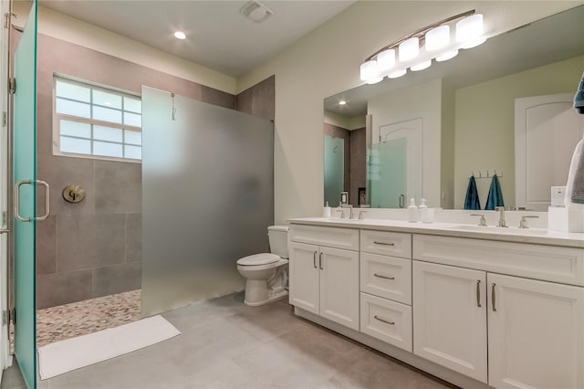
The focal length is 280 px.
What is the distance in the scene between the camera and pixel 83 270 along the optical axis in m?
2.69

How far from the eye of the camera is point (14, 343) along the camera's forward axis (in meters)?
1.75

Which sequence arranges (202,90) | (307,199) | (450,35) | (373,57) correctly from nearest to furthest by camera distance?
(450,35), (373,57), (307,199), (202,90)

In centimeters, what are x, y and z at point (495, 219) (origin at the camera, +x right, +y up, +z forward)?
(126, -16, 171)

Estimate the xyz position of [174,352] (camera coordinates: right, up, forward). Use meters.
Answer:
(-0.75, -1.01, 1.77)

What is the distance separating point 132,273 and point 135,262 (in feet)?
0.39

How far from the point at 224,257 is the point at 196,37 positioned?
7.54 ft

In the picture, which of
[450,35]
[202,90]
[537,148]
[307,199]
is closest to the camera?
[537,148]

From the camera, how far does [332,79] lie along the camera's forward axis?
262 cm

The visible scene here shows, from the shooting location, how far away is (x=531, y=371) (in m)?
1.17

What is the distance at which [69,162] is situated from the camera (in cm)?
261

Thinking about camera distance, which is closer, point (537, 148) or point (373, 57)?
point (537, 148)

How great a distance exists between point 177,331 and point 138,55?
110 inches

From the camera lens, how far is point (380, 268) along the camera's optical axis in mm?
1697

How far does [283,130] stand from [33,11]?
2190mm

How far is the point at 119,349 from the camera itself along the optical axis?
5.91 feet

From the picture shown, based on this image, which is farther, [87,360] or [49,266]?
[49,266]

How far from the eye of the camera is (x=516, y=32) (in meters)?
1.60

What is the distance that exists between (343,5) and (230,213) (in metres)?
2.20

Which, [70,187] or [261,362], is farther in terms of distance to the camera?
[70,187]

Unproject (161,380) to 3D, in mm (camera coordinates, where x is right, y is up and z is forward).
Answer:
(-704, -1006, 1493)

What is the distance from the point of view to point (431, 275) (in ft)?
4.84

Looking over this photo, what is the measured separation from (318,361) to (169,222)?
5.33ft
